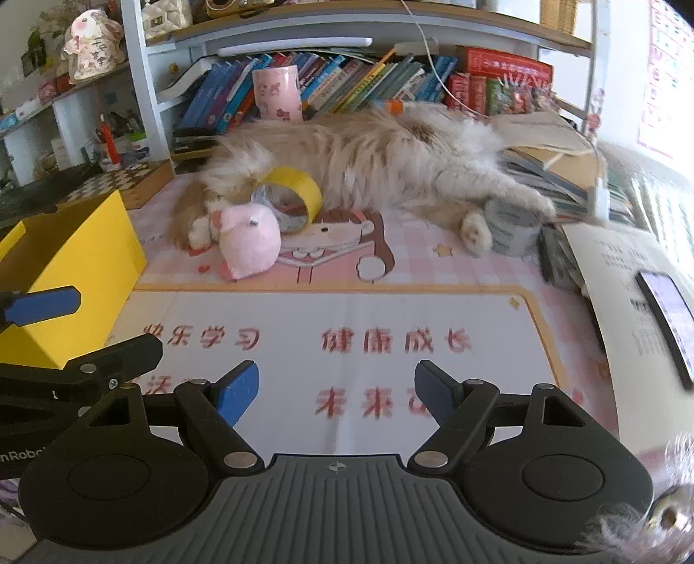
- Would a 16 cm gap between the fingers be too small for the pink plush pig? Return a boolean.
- false
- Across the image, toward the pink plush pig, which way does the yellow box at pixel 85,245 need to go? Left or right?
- right
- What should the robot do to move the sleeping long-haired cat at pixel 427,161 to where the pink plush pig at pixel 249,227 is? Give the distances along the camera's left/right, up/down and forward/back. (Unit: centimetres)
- 21.8 cm left; 11.5 cm down; 9.5 cm back
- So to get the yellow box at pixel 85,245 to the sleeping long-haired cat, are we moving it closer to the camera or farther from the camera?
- farther
